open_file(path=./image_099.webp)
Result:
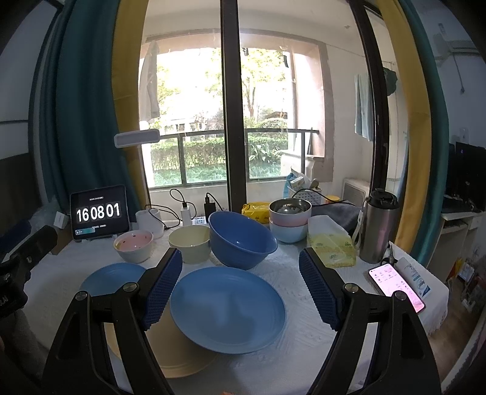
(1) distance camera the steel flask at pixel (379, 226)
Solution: About 33.0 cm
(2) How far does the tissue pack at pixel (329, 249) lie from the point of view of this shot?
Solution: About 38.5 cm
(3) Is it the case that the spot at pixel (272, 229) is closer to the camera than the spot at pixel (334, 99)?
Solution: Yes
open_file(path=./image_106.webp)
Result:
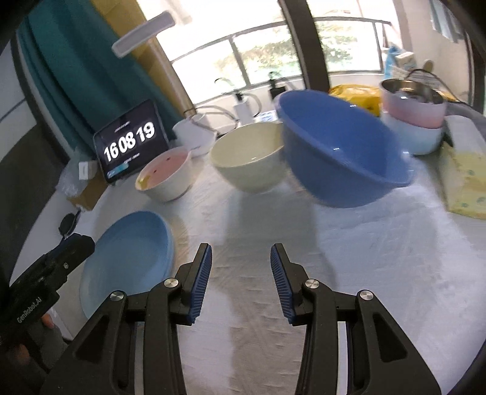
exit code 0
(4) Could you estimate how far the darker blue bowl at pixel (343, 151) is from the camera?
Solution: About 22.0 cm
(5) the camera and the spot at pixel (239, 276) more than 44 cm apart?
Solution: No
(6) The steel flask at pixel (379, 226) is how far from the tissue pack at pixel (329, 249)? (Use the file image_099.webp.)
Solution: About 13.1 cm
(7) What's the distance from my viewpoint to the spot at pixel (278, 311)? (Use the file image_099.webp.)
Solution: About 27.7 cm
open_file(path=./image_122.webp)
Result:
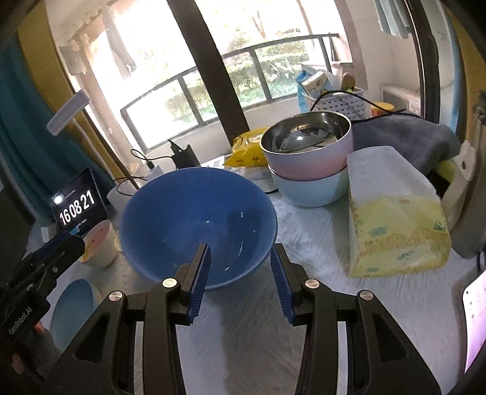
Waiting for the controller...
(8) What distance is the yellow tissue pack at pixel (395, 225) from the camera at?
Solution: About 12.4 cm
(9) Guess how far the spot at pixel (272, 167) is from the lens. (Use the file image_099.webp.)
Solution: About 234.2 cm
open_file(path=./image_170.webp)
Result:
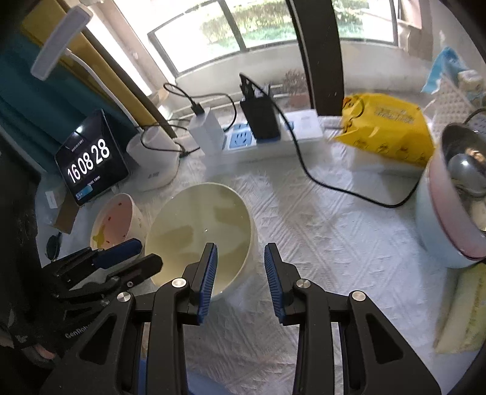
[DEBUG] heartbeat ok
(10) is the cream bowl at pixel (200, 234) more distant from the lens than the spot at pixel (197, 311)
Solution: Yes
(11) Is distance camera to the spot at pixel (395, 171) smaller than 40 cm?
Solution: Yes
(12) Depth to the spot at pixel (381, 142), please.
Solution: About 15.6 cm
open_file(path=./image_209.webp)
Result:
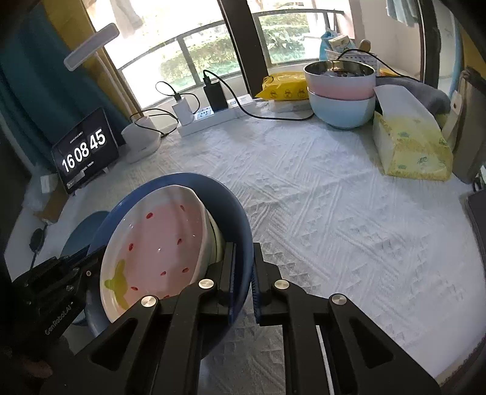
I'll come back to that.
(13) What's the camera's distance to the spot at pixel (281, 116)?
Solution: About 34.6 cm
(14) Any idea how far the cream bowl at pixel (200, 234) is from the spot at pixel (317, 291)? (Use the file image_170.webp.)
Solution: About 16.6 cm
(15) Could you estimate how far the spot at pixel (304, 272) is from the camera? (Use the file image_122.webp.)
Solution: About 8.8 cm
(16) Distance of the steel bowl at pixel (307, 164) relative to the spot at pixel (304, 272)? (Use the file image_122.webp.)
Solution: About 12.3 cm
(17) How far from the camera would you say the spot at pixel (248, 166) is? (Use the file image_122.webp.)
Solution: About 35.3 cm
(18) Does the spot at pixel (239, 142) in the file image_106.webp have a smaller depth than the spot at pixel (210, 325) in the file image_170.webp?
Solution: No
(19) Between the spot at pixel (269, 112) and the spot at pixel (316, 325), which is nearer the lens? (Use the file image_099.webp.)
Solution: The spot at pixel (316, 325)
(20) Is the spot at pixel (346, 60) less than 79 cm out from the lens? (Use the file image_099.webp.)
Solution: No
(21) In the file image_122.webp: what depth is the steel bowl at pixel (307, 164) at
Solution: About 18.1 cm
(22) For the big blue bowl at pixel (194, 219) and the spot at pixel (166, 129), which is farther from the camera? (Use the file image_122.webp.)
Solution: The spot at pixel (166, 129)
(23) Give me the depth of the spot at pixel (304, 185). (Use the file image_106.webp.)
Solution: About 18.5 cm
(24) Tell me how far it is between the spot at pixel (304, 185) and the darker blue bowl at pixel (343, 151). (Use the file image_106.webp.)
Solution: About 9.5 cm
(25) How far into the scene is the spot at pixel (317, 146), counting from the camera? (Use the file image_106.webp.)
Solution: About 12.1 cm
